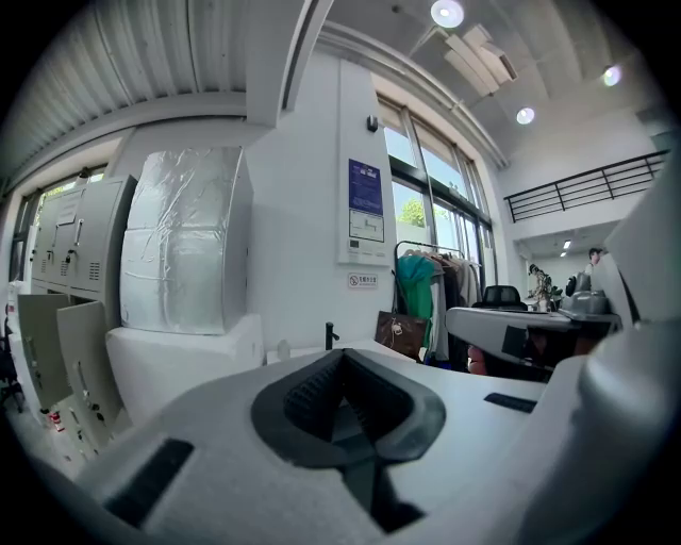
Find the real distance, not the image one, between the surface at 305,315 and the spot seen at 283,347.
Answer:
around 24.1 centimeters
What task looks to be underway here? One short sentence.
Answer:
No clear task is underway; the gripper is empty and not touching anything.
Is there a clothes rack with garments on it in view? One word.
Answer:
Yes
How far into the scene is the spot seen at 283,347, counting from the camera?
Answer:
around 78.4 centimeters
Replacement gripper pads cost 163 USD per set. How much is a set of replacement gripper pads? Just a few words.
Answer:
163 USD per set
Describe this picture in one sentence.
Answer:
A fisheye view over a gripper shows a bright white room with grey lockers, a tall plastic-wrapped stack, a rack of clothes by tall windows, and a desk area on the right.
Compare the depth of the surface at 403,192 and the surface at 394,302; which is closer to the camera?
Answer:
the surface at 394,302
